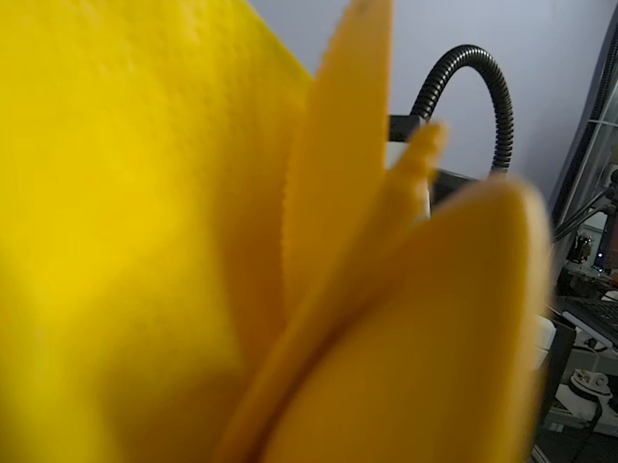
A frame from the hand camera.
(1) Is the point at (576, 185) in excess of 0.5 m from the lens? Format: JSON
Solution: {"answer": true}
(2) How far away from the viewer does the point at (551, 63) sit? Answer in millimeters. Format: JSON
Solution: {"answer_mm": 664}
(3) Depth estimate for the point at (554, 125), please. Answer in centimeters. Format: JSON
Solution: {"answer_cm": 68}
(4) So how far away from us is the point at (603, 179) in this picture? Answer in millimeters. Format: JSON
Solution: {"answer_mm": 675}
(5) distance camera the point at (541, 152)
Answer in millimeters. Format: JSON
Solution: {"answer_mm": 688}
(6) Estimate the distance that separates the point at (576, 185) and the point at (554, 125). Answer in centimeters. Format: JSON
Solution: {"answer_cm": 9}
